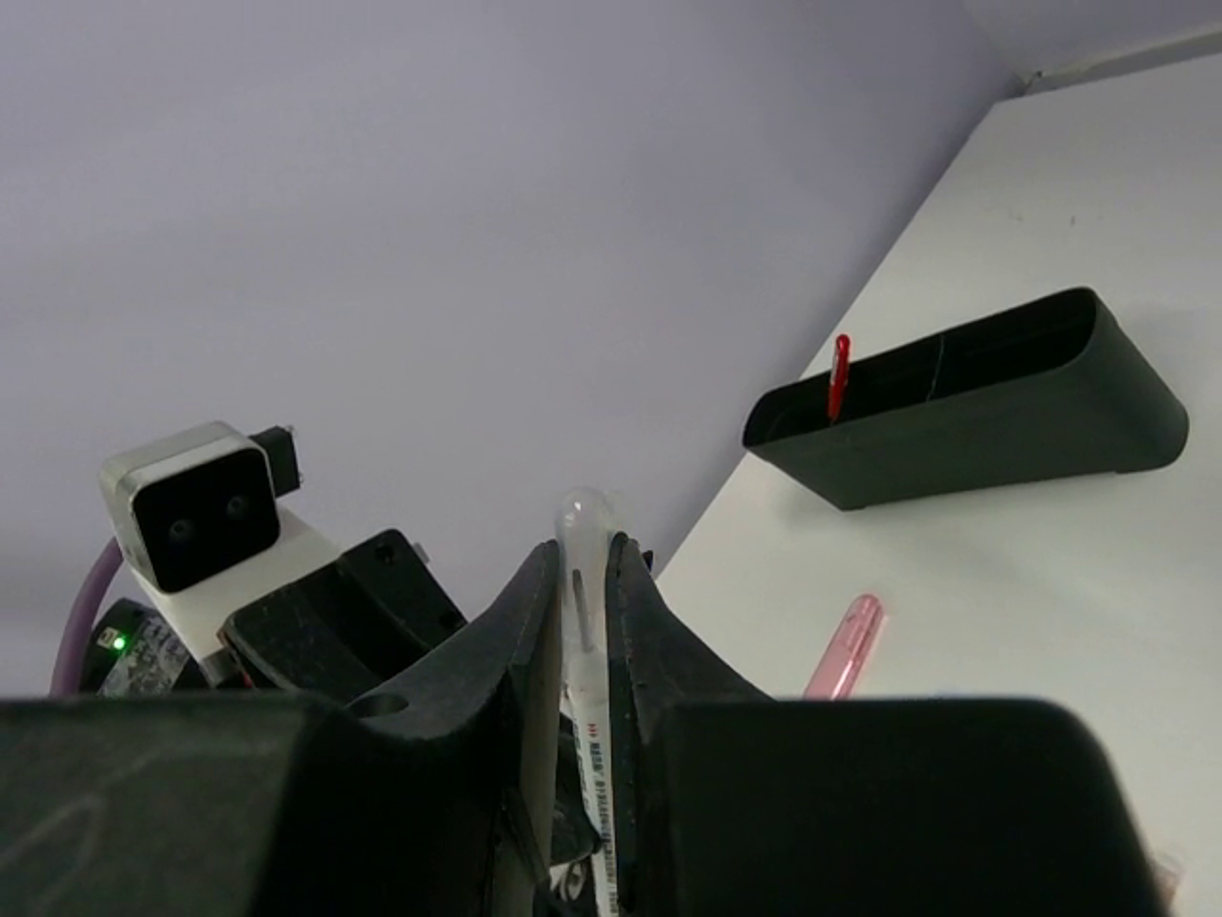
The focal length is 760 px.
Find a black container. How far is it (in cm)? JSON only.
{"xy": [1037, 390], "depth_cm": 35.9}
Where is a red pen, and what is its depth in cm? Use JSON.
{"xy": [842, 339], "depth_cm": 45.1}
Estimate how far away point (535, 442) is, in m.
0.671
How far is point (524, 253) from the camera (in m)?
0.624
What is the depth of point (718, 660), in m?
0.089
